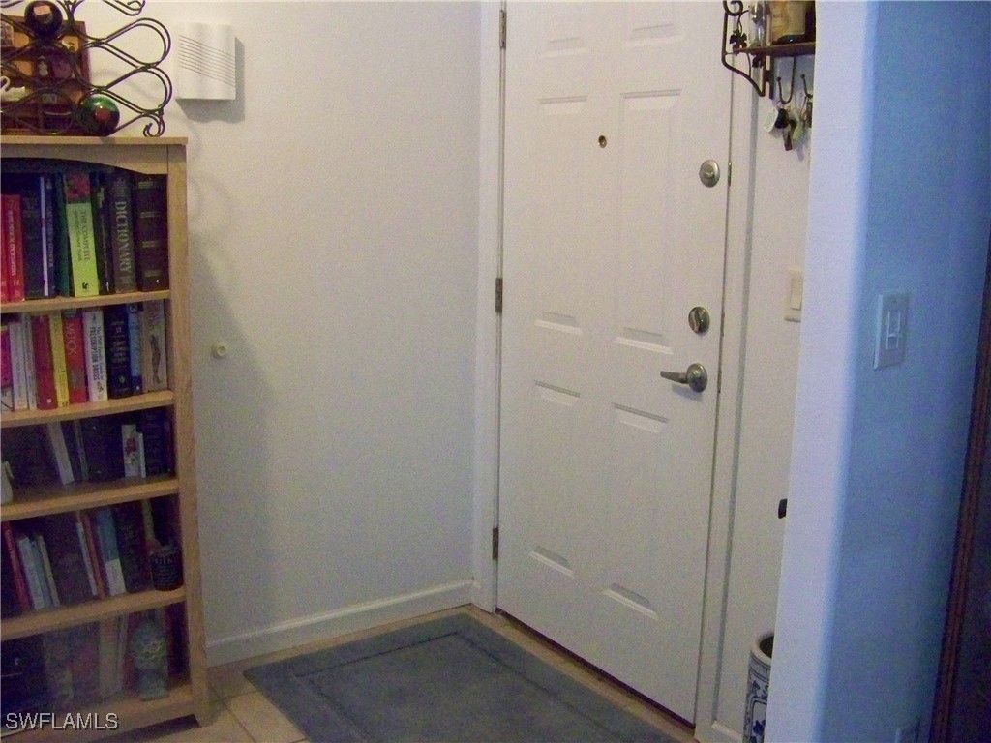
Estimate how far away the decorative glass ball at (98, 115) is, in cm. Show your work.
Opposite edges: (100, 93), (100, 136)
Physical span ≈ 9.8 cm
Apparent span = 136 - 93 = 43 px
Focal length ≈ 1030 px
Distance from the camera = focal length · physical span / apparent span = 1030 · 9.8 / 43 = 234.7 cm
